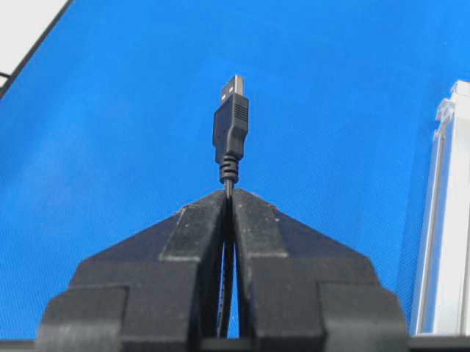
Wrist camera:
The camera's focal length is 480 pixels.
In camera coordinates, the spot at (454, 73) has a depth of 0.32 m.
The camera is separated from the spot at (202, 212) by 0.13 m.
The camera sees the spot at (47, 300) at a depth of 0.23 m.
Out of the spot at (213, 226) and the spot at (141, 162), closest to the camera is the spot at (213, 226).
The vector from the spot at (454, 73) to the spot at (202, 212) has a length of 0.27 m.
